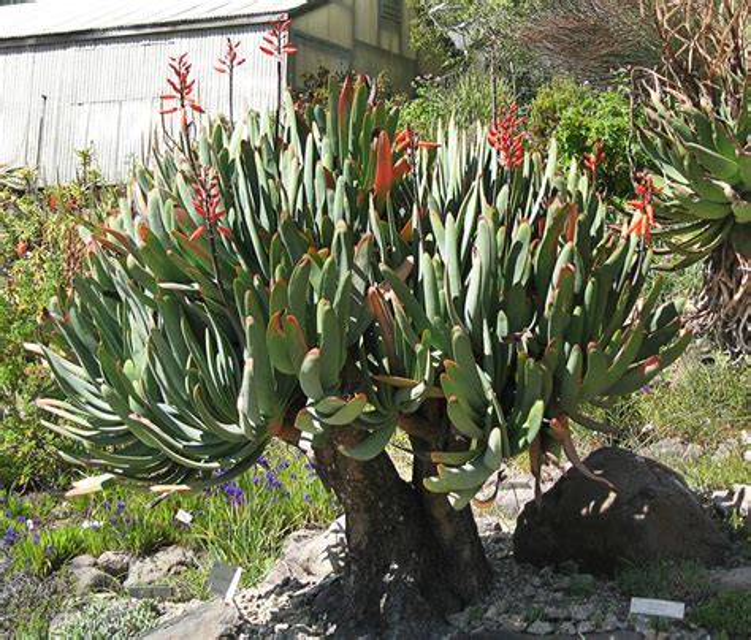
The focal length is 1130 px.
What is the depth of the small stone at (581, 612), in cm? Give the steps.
Edges: (568, 613), (595, 611)
Actual size ≈ 9.7 cm
Size in the image = √((595 - 568)² + (613 - 611)²) = 27 px
Distance = focal length · actual size / size in the image = 1130 · 9.7 / 27 = 406.0 cm
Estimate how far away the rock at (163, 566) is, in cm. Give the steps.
Edges: (123, 583), (194, 553)
Actual size ≈ 38.7 cm
Size in the image = √((194 - 123)² + (583 - 553)²) = 77 px
Distance = focal length · actual size / size in the image = 1130 · 38.7 / 77 = 567.9 cm
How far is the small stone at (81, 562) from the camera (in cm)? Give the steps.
Edges: (70, 563), (95, 560)
Actual size ≈ 13.1 cm
Size in the image = √((95 - 70)² + (563 - 560)²) = 25 px
Distance = focal length · actual size / size in the image = 1130 · 13.1 / 25 = 592.1 cm
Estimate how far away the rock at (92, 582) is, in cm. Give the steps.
Edges: (73, 587), (116, 580)
Actual size ≈ 21.7 cm
Size in the image = √((116 - 73)² + (587 - 580)²) = 44 px
Distance = focal length · actual size / size in the image = 1130 · 21.7 / 44 = 557.3 cm
